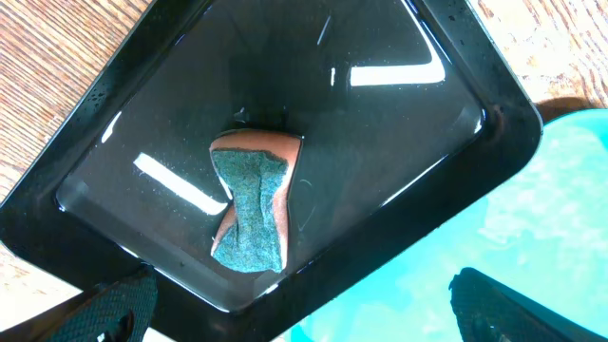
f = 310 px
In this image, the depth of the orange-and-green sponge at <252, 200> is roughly 7.3 inches.
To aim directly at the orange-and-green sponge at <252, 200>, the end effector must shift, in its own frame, down.
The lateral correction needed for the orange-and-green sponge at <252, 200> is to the left.
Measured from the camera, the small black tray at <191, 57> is 6.9 inches away.
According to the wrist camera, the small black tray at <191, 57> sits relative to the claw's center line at 2.1 inches up.
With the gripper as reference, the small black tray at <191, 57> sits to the left.
